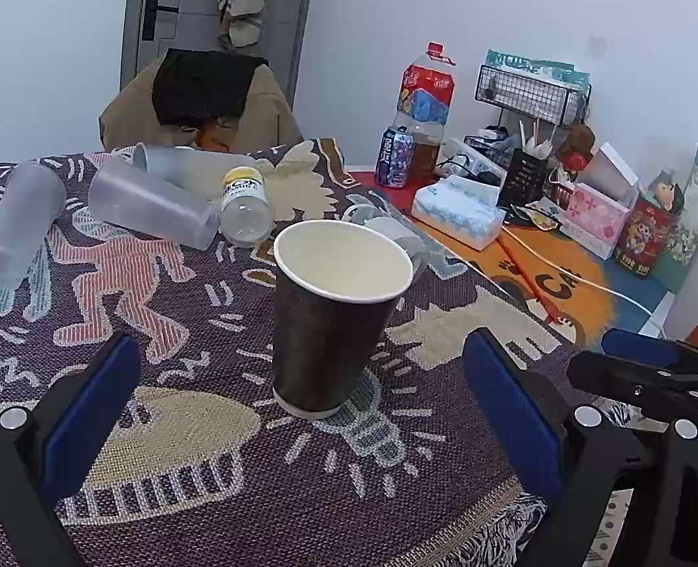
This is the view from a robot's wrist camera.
Q: Which is closer to the camera if you compare the chair at pixel (202, 108) and the dark paper cup at pixel (333, 318)?
A: the dark paper cup
Q: Can you see whether the point at (137, 224) or the purple patterned cloth at pixel (195, 516) is farther from the camera?
A: the point at (137, 224)
Q: Depth-wise, which is further back, the point at (582, 315) or the point at (401, 12)?
A: the point at (401, 12)
